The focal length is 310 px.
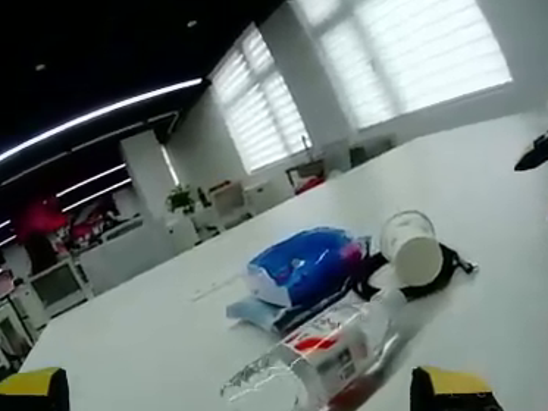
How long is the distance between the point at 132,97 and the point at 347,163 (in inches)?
123.33

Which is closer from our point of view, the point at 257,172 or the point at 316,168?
the point at 316,168

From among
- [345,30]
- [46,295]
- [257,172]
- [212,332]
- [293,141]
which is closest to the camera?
[212,332]

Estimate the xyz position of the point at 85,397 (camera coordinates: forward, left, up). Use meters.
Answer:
(0.339, 0.281, -0.287)

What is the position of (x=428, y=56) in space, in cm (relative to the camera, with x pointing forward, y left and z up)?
(199.6, -120.9, 116.6)

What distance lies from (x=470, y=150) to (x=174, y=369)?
1.079 meters

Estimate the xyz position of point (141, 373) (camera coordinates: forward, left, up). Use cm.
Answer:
(37.1, 18.8, -24.1)

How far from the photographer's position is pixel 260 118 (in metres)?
4.011

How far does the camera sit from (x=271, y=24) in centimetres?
312.2

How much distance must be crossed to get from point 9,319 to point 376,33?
4.887 meters

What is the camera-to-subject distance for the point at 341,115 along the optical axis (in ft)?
9.591

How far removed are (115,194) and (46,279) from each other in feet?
11.304

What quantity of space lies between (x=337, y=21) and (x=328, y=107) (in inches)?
35.57

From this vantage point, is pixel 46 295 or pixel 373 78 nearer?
pixel 46 295

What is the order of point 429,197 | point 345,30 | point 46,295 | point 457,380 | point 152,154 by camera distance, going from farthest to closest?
point 152,154, point 345,30, point 46,295, point 429,197, point 457,380

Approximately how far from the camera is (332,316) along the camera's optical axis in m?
0.232

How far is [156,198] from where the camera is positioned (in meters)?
5.251

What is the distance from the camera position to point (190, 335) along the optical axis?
44.7 centimetres

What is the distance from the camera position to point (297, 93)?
3.293 meters

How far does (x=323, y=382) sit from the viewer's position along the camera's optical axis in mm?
190

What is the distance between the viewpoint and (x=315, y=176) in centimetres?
299.4

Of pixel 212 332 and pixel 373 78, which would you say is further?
pixel 373 78

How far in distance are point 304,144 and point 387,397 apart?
3461 millimetres
